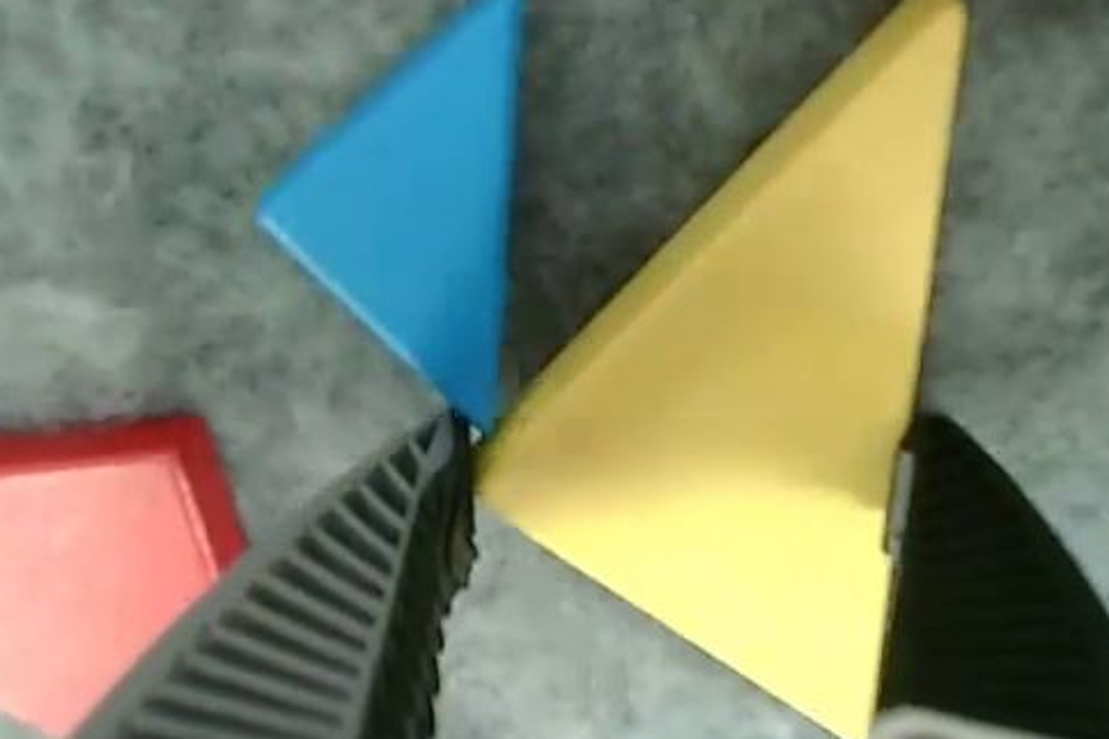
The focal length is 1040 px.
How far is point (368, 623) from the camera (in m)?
0.089
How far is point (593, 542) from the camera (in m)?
0.116
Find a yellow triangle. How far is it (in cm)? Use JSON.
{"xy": [756, 421], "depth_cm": 11.0}
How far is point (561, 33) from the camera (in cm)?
9.8
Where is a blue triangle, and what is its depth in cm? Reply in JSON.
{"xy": [409, 216], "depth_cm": 9.9}
